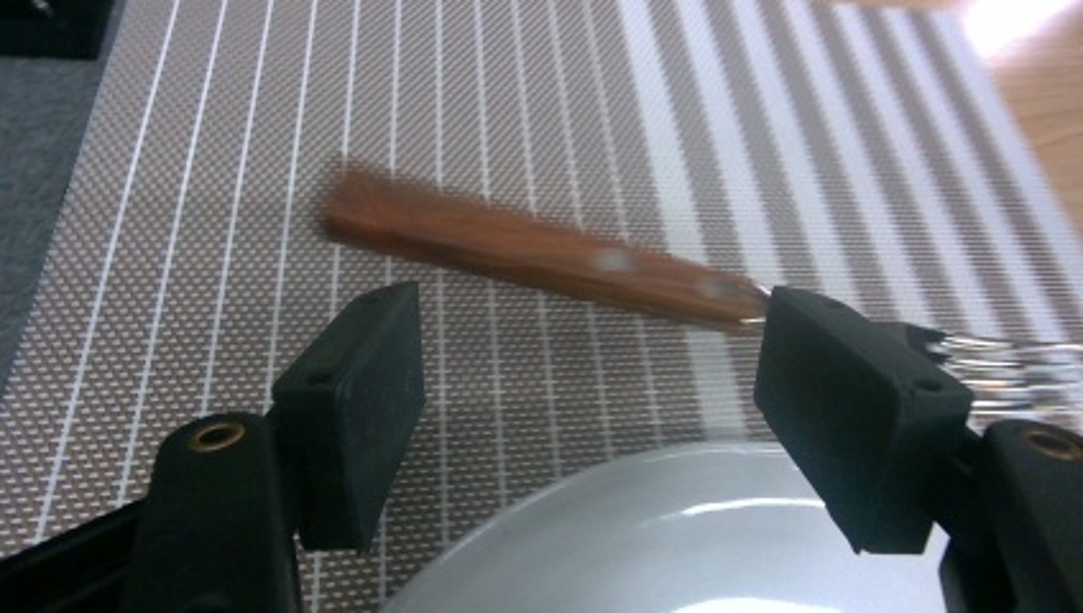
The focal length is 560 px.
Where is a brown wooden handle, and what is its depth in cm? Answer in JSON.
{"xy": [537, 256], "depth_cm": 14.2}
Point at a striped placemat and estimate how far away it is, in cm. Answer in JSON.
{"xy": [384, 126], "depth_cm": 15.9}
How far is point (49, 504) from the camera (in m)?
0.110
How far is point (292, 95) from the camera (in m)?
0.159
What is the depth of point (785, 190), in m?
0.173
